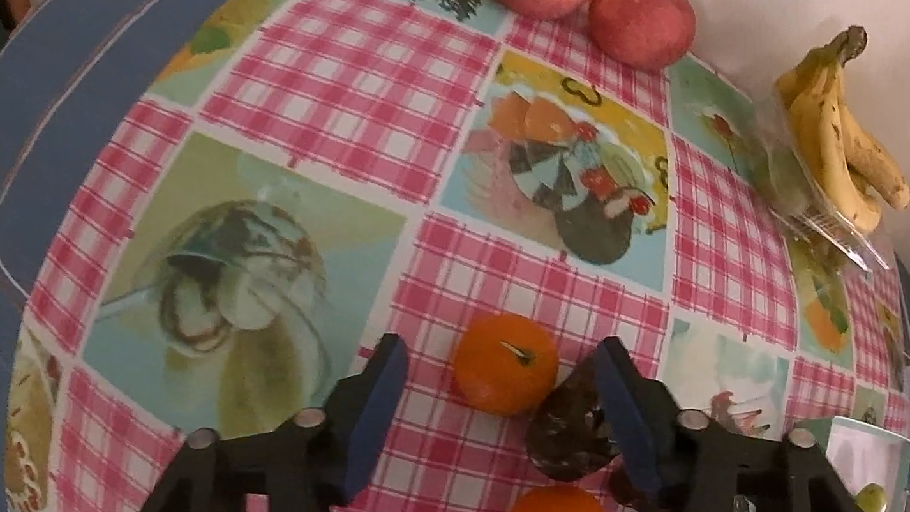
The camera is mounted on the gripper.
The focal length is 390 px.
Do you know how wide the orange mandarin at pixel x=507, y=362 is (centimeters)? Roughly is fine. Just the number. 4
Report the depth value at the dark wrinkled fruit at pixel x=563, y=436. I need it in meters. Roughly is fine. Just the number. 0.11
